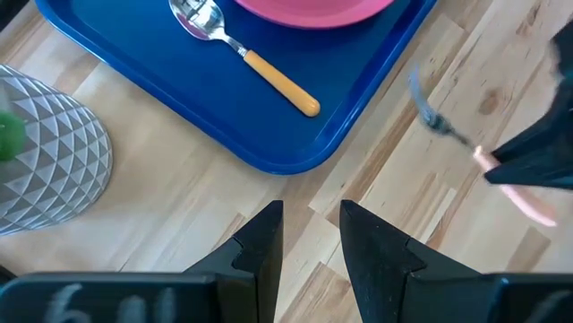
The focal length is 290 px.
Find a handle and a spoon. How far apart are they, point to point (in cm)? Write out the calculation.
Handle: pixel (305, 102), depth ≈ 31.0 cm
Spoon: pixel (190, 16), depth ≈ 29.7 cm
Difference in the image plane ≈ 14.7 cm
Depth difference = 31.0 - 29.7 = 1.3 cm
Straight-line distance = sqrt(difference in the image plane^2 + depth difference^2) = sqrt(14.7^2 + 1.3^2) = 14.8 cm
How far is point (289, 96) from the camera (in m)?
0.310
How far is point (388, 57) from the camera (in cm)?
31.3
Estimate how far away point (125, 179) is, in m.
0.298
